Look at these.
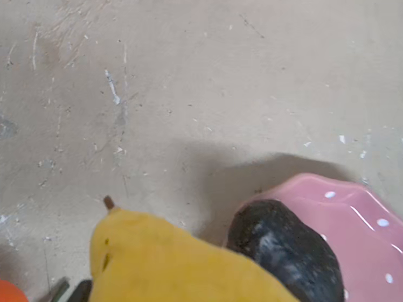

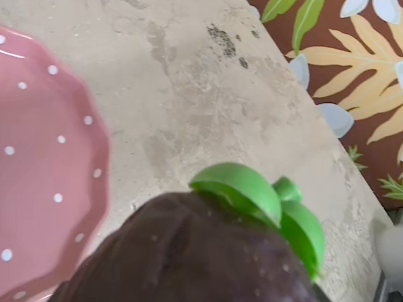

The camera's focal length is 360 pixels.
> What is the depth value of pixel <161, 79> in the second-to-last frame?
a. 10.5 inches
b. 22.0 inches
a
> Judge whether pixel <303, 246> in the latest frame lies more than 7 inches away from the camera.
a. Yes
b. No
b
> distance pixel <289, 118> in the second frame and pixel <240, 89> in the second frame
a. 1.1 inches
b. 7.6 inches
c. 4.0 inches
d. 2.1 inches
c
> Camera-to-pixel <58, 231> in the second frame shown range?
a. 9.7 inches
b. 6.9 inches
a
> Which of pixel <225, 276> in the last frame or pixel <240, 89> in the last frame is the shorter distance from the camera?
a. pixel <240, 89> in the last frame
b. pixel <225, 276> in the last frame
b
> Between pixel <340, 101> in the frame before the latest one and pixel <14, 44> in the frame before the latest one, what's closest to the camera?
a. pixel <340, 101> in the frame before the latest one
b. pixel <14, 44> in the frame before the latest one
b
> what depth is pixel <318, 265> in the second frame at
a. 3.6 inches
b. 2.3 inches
a
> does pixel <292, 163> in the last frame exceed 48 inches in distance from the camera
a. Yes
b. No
b
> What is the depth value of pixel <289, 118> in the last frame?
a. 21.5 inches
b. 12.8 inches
a
